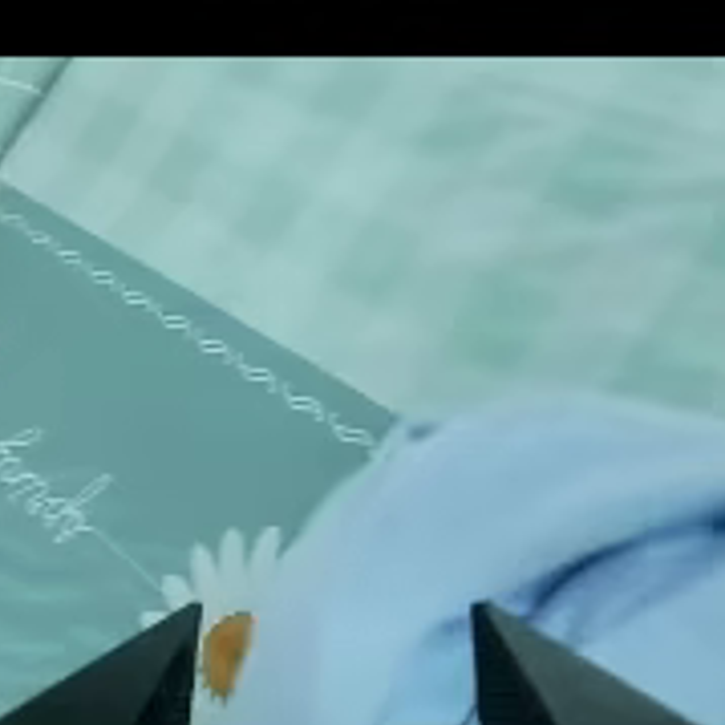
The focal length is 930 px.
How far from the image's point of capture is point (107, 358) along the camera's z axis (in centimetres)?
51.7

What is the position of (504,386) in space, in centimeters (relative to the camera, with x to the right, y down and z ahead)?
(6.1, 1.1, 40.5)

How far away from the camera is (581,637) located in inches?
13.65

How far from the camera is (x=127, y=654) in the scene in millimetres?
157

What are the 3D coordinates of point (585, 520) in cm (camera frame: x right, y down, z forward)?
(8.7, 6.2, 36.4)

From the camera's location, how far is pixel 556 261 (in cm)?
41.6

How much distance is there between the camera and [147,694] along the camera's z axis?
144 millimetres

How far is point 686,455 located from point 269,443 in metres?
0.19

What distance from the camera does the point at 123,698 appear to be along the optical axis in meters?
0.14

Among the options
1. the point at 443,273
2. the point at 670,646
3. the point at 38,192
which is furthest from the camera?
the point at 38,192

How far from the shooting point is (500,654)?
0.17 metres

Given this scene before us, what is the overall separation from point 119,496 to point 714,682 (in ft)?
0.98

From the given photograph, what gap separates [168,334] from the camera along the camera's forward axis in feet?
1.65

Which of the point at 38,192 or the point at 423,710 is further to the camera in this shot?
the point at 38,192

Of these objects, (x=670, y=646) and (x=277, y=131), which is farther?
(x=277, y=131)

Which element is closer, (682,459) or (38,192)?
(682,459)

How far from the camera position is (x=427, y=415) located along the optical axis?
0.42 metres

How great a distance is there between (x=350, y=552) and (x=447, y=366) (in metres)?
0.10

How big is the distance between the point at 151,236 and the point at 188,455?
14.4 centimetres

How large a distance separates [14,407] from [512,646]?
0.44m

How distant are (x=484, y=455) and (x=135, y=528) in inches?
7.41

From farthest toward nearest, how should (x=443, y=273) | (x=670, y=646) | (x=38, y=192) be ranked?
(x=38, y=192) > (x=443, y=273) > (x=670, y=646)

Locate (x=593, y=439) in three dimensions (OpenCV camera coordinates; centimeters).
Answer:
(9.3, 3.1, 37.5)
